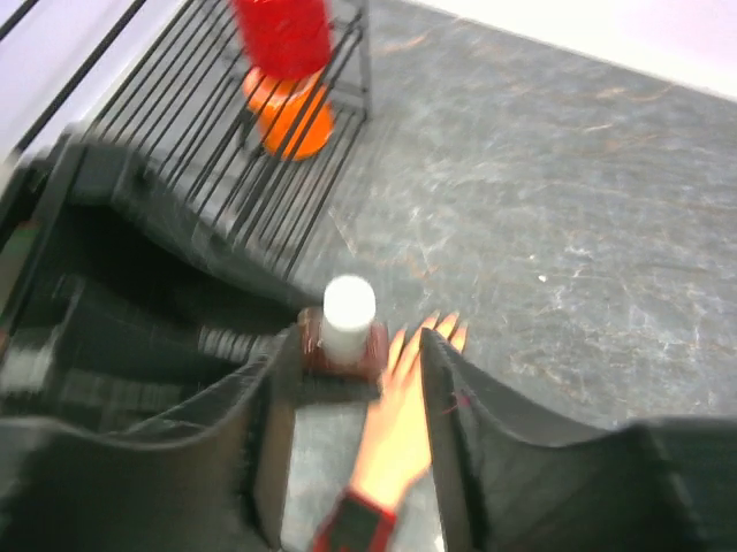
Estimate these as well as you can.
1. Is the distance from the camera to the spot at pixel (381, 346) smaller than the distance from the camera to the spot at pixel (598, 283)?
Yes
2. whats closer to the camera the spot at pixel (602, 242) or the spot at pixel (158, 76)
The spot at pixel (602, 242) is nearer.
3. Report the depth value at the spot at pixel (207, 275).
Depth: 5.8 inches.
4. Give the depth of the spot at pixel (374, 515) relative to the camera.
Around 14.7 inches.
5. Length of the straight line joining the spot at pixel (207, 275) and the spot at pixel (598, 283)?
Roughly 18.4 inches in a straight line.
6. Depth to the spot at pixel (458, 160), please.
Depth: 22.1 inches.
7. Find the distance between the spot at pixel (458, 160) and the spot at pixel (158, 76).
Approximately 16.9 inches.
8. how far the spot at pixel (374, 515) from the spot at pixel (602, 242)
It comes to 15.2 inches.
